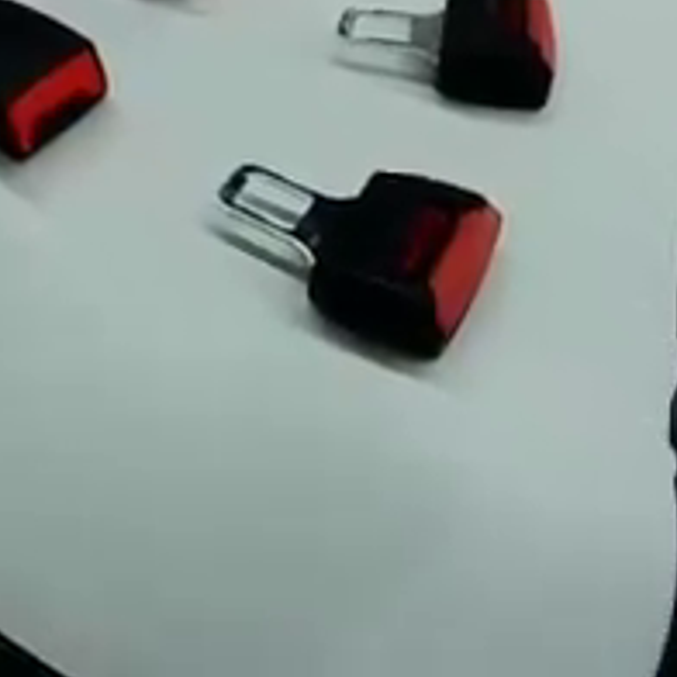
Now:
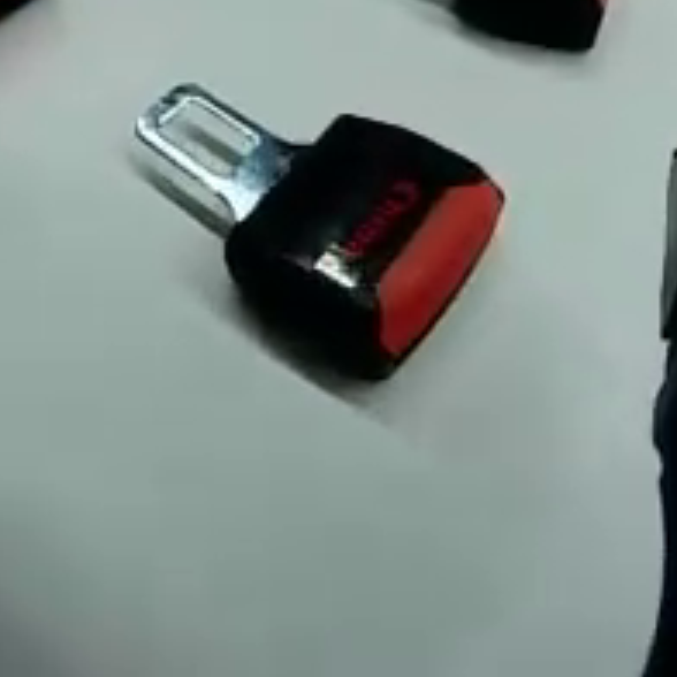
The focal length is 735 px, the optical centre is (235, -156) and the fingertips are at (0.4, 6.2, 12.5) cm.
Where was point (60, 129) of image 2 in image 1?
[140, 209]
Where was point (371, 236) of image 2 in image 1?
[418, 253]
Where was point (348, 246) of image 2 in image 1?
[401, 263]
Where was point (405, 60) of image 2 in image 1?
[404, 127]
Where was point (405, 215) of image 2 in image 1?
[440, 235]
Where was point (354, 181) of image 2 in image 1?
[395, 218]
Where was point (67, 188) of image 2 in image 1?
[155, 252]
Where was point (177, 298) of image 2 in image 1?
[269, 326]
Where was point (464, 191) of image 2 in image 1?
[475, 215]
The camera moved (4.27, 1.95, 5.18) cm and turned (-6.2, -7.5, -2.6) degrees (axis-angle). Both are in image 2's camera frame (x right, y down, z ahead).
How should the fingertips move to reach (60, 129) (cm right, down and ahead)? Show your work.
In image 1: (140, 209)
Lens distortion: noticeable, but triangulation still works here
With the camera's turn undone = (140, 209) rotated by (6.2, 7.5, 2.6) degrees = (225, 109)
Shift in x = 225 - 60 = 165 px
Pixels from centre = 225 - 235 = -10 px
Depth = (focal length * move right - pixels from centre * move ahead) / shift = (735 * 4.27 - (-10) * 5.18) / 165 = (3138.45 - (-51.8)) / 165 = 3190.25 / 165 = 19.3 cm
Right of the camera ≈ -5.0 cm
Down from the camera ≈ 8.1 cm
From the fingertips = (right, down, depth) - fingertips = (-5.0, 8.1, 19.3) - (0.4, 6.2, 12.5) = (-5.4, 1.9, 6.8) cm
Is that point where the fingertips would close? no
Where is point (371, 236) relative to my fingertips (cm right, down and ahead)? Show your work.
In image 1: (418, 253)
Lens distortion: too large to triangulate
Depth by eye ≈ 13.1 cm
Right of the camera ≈ 2.7 cm
Down from the camera ≈ 7.9 cm
From the fingertips = (right, down, depth) - fingertips = (2.7, 7.9, 13.1) - (0.4, 6.2, 12.5) = (2.3, 1.7, 0.6) cm
Is that point where the fingertips would close? maybe
